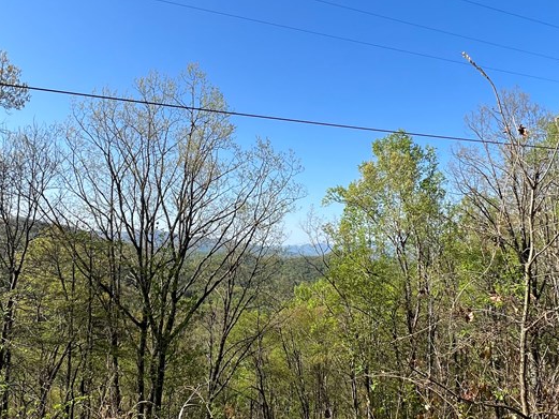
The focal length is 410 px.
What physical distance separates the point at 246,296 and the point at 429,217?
336 inches

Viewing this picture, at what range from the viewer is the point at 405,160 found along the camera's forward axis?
45.8 ft

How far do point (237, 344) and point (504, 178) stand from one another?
15683 millimetres

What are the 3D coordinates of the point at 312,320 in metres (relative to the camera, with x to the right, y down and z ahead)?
(1.23, 4.92, 17.91)

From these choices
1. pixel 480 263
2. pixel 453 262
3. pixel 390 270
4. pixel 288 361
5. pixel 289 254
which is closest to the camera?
pixel 480 263

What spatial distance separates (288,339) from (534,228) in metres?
17.1

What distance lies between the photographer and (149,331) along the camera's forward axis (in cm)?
1279

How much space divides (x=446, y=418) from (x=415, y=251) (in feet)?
26.5

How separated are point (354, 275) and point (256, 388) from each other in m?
10.4

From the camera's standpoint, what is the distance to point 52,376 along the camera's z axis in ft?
28.7

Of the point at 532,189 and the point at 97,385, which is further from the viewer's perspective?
the point at 97,385

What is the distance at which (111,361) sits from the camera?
1150 cm

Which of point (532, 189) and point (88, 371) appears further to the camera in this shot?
point (88, 371)

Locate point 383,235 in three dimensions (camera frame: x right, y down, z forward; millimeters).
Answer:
(3095, 901, 13583)

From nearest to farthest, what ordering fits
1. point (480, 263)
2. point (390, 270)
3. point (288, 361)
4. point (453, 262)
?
point (480, 263) → point (453, 262) → point (390, 270) → point (288, 361)

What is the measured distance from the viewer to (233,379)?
2004cm

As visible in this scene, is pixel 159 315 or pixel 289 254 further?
pixel 289 254

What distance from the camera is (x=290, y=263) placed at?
17701 mm

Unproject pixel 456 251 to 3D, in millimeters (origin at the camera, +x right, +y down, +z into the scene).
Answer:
(4464, 1178, 11553)

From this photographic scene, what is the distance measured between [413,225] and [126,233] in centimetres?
860

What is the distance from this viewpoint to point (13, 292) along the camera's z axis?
10.4 meters

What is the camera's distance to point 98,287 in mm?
12335

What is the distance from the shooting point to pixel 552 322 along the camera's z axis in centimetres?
417
